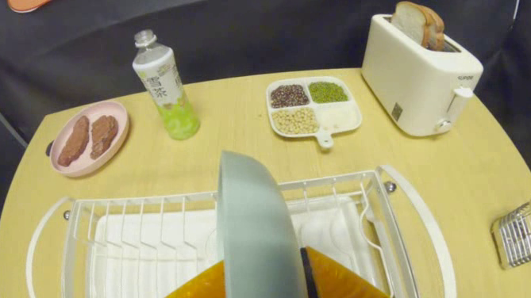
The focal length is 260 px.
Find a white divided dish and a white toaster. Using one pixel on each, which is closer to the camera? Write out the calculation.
White divided dish: pixel (313, 108), depth ≈ 47.0 cm
White toaster: pixel (419, 76), depth ≈ 32.8 cm
Comparison: 32.8 < 47.0
Answer: white toaster
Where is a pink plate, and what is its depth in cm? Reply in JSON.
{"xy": [90, 138], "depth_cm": 42.6}
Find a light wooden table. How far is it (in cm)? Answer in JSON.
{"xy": [463, 177], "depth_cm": 37.4}
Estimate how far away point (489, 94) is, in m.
0.722
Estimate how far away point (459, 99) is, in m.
0.331
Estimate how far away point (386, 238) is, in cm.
29.8
